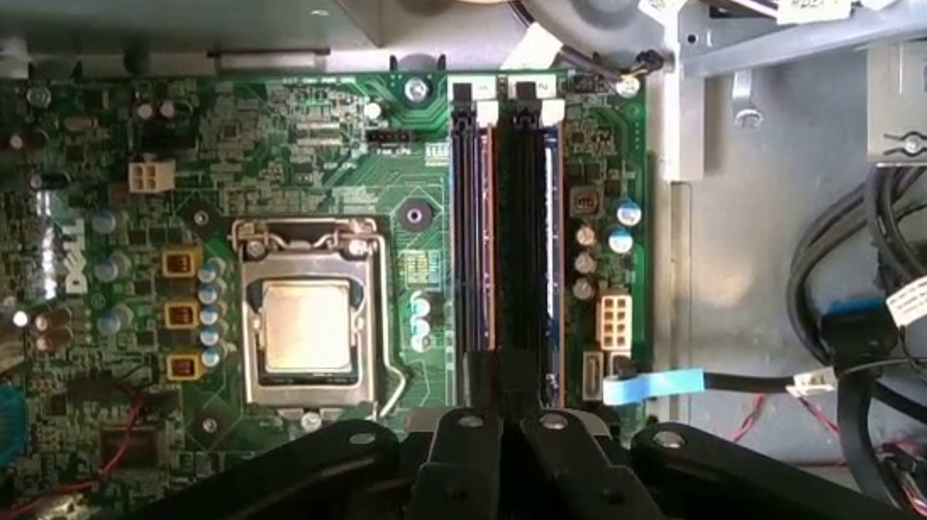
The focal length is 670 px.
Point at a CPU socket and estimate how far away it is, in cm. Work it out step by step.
Position in the image: (314, 273)
Opposite edges: (310, 218), (326, 407)
Size in pixels = sqrt((326 - 310)^2 + (407 - 218)^2) = 190 px
Real size ≈ 6.7 cm
Distance = focal length * real size / size in pixels = 670 * 6.7 / 190 = 23.6 cm
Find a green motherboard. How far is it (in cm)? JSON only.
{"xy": [216, 256], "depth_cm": 23.5}
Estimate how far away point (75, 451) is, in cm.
24.1
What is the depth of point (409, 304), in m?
0.237
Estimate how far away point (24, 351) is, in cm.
23.8
